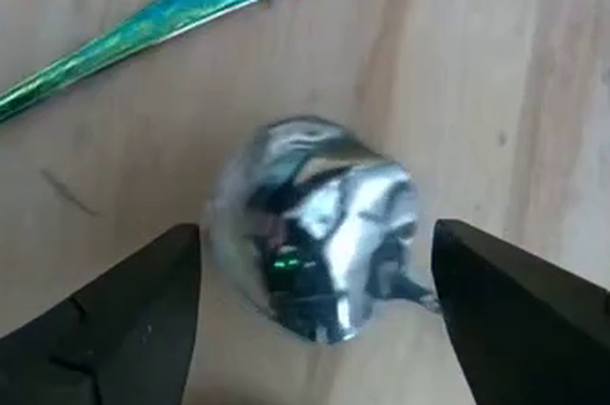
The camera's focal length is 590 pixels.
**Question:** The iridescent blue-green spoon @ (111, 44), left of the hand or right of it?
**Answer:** left

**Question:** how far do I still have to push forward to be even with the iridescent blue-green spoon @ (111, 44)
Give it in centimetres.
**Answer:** about 1.0 cm

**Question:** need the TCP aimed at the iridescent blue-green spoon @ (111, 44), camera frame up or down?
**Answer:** up

